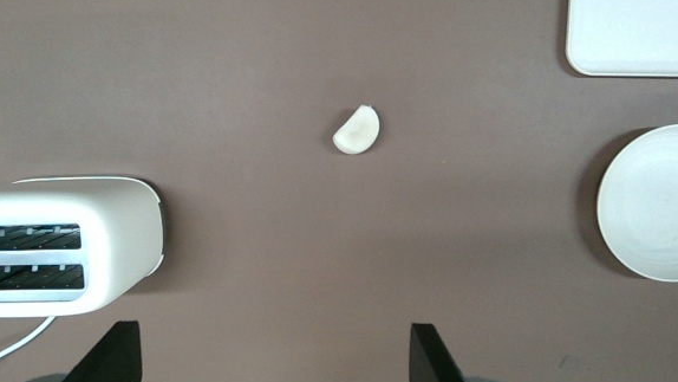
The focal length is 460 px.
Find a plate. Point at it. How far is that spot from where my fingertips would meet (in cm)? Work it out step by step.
Where the fingertips would meet: at (275, 351), depth: about 16.4 cm
Plate: at (637, 201), depth: about 58.6 cm
Forward = object depth - fingertip depth = 58.6 - 16.4 = 42.2 cm
Right of the fingertips: about 44.1 cm
Down from the fingertips: about -3.1 cm
Distance = sqrt(forward^2 + right^2 + down^2) = sqrt(42.2^2 + 44.1^2 + (-3.1)^2) = 61.1 cm
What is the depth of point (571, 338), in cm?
61.0
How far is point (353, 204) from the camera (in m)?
0.605
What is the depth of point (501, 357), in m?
0.615
